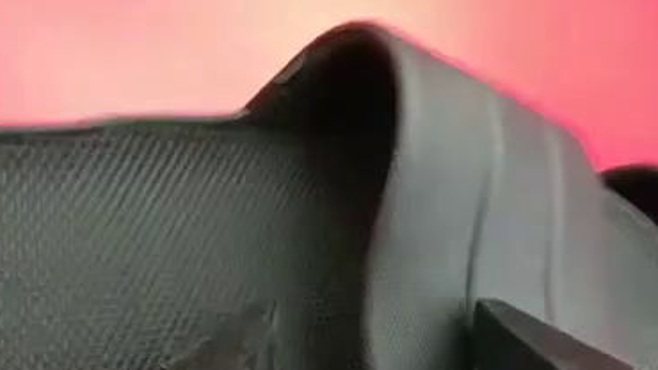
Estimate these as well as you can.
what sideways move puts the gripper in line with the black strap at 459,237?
Right by 1.6 centimetres.
